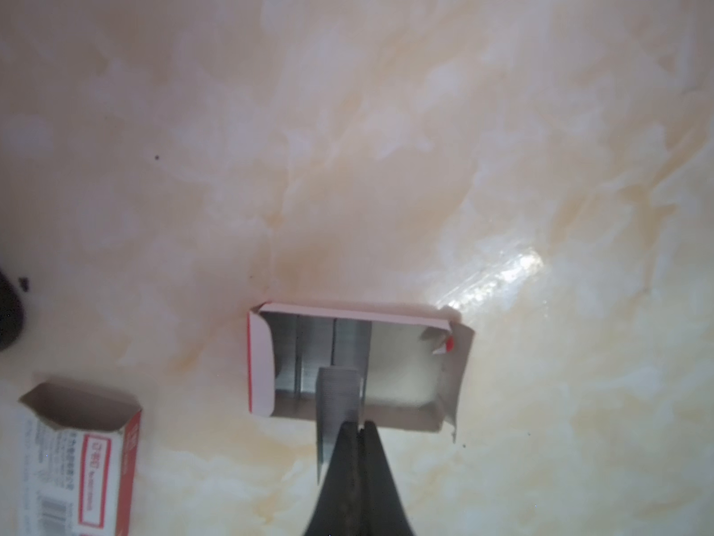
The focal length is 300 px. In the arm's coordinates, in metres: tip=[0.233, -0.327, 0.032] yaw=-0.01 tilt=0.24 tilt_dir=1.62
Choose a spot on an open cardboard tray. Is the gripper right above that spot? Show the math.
Open cardboard tray: at (403, 371)
Spot straight below the gripper: (354, 392)
Gap right in the image: about 0.019 m
Gap up in the image: about 0.009 m
Image right, in the arm's axes = (cos(yaw), sin(yaw)) = (cos(-0.01), sin(-0.01)) = (1.000, -0.010)
Image up, in the arm's axes = (-sin(yaw), cos(yaw)) = (0.010, 1.000)
Move = gap right * image right + gap up * image up = 0.019 * (1.000, -0.010) + 0.009 * (0.010, 1.000) = (0.019, 0.009) m
Target = tip + move = (0.233, -0.327) + (0.019, 0.009) = (0.252, -0.318) m
Length of the move = sqrt(0.019^2 + 0.009^2) = 0.021 m
Lined up (within 0.02 m)? 0.021 >= 0.02, so no
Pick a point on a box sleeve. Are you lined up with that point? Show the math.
Box sleeve: at (78, 467)
Spot straight below the gripper: (354, 392)
Gap right in the image: about -0.105 m
Gap up in the image: about -0.024 m
Image right, in the arm's axes = (cos(yaw), sin(yaw)) = (cos(-0.01), sin(-0.01)) = (1.000, -0.010)
Image up, in the arm's axes = (-sin(yaw), cos(yaw)) = (0.010, 1.000)
Move = gap right * image right + gap up * image up = -0.105 * (1.000, -0.010) + (-0.024) * (0.010, 1.000) = (-0.105, -0.023) m
Target = tip + move = (0.233, -0.327) + (-0.105, -0.023) = (0.128, -0.350) m
Length of the move = sqrt((-0.105)^2 + (-0.023)^2) = 0.107 m
Lined up (within 0.02 m)? 0.107 >= 0.02, so no
